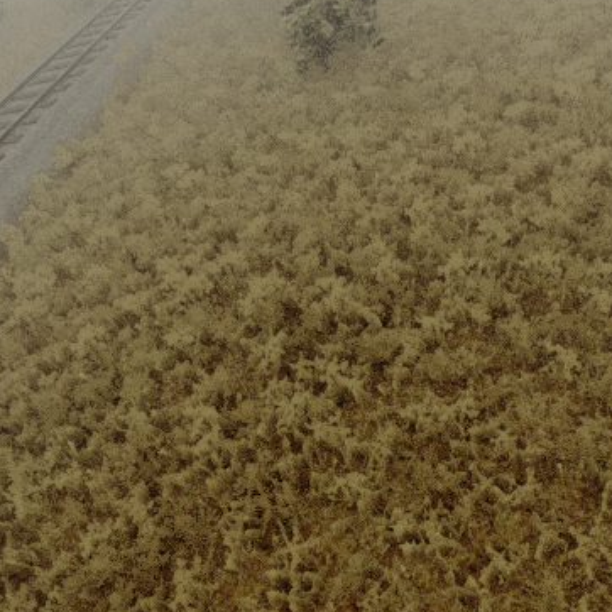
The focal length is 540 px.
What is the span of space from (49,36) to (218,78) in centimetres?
1205

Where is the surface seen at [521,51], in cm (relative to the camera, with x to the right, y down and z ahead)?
(549, -648, 1279)

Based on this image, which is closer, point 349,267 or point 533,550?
point 533,550

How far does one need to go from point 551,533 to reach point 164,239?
848 cm

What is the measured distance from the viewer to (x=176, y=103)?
1534 cm

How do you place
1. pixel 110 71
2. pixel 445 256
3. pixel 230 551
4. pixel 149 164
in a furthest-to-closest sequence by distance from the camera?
pixel 110 71, pixel 149 164, pixel 445 256, pixel 230 551

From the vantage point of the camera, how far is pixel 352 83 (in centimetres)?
1338

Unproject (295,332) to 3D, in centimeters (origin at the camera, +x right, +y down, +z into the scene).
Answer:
(-14, 34, 787)

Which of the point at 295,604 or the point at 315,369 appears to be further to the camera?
the point at 315,369

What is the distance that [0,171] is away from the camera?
46.0 ft

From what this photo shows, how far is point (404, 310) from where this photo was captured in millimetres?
8083

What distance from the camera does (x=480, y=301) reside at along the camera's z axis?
312 inches

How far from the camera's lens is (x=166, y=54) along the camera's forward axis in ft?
59.7

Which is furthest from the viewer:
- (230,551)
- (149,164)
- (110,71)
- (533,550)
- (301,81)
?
(110,71)

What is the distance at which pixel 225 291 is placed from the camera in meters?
9.66

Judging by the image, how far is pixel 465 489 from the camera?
20.8 ft

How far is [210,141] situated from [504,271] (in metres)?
7.98

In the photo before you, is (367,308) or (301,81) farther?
(301,81)

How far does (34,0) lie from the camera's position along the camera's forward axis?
1111 inches

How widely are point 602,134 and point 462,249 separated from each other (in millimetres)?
3835

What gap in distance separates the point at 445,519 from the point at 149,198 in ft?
28.8

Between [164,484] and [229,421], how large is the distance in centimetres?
107

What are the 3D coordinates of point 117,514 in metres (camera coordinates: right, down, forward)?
(-2.39, 2.62, 7.46)
